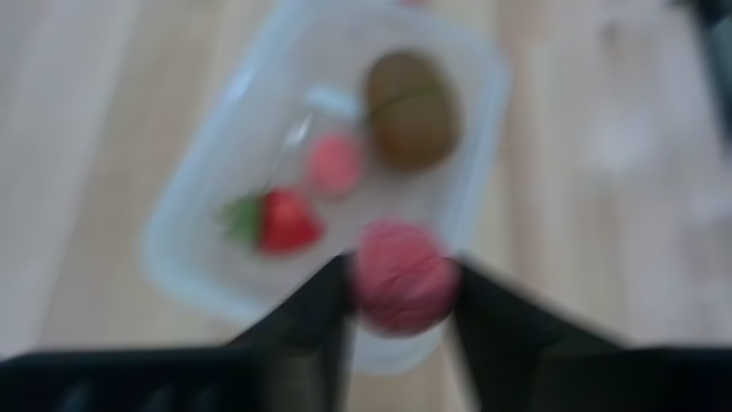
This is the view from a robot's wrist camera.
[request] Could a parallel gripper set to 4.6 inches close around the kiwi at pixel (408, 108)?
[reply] Yes
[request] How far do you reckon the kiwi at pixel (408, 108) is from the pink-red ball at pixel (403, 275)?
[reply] Approx. 4.9 inches
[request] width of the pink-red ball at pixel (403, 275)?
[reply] Approx. 1.0 inches
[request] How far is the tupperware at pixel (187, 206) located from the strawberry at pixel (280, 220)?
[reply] Approx. 2.3 inches
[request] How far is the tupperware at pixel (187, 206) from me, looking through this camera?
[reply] Approx. 7.7 inches
